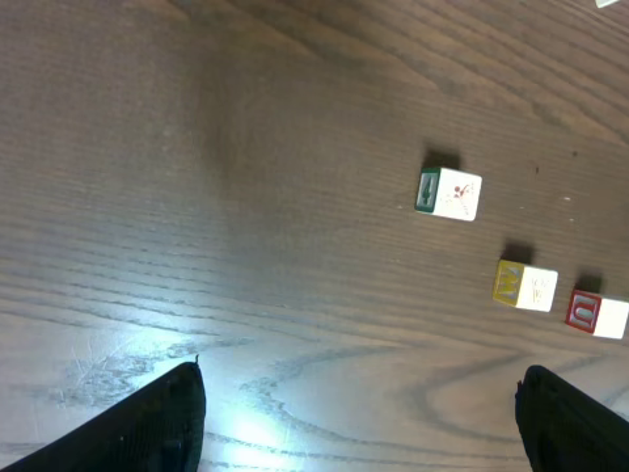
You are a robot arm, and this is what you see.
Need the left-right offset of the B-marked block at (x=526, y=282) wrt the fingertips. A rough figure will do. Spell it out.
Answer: Right by one hundred fifteen millimetres.
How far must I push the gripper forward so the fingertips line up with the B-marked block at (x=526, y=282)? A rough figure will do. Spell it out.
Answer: One hundred eighty-two millimetres.
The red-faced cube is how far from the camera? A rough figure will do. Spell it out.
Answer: Three hundred twenty millimetres.
